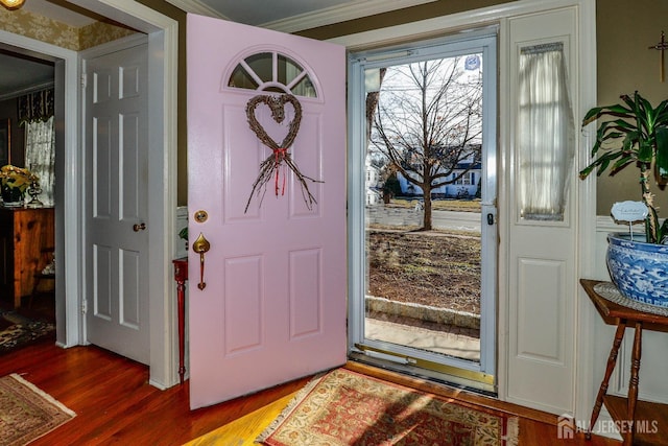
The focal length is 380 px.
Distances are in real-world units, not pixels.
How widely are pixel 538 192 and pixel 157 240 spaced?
224cm

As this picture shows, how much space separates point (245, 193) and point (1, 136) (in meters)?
4.66

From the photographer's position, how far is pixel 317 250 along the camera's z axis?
8.20 feet

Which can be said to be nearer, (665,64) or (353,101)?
(665,64)

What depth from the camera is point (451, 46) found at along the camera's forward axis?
2.40 metres

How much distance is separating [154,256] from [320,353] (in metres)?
1.23

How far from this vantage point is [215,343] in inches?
85.3

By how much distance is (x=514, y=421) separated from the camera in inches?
79.1

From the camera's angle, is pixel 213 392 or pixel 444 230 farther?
pixel 444 230

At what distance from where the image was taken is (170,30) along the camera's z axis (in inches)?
89.4

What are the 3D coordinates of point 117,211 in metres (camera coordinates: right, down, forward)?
(-1.55, -0.08, 2.73)

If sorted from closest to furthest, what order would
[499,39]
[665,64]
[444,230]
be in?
[665,64]
[499,39]
[444,230]

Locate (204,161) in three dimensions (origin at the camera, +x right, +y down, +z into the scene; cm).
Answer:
(-72, -34, 211)

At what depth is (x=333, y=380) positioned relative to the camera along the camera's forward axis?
2.42m

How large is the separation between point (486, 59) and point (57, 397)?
3.25m

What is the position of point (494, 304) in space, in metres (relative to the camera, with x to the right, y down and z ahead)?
(1.00, 0.51, 2.38)

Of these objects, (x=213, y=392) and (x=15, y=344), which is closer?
(x=213, y=392)

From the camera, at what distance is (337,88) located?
8.23 feet

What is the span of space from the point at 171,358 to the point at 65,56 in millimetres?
2332

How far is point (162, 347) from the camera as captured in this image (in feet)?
7.79

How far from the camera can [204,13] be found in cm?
252

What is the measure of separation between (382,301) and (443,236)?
0.68 metres

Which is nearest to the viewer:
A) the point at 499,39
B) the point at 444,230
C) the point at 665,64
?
the point at 665,64
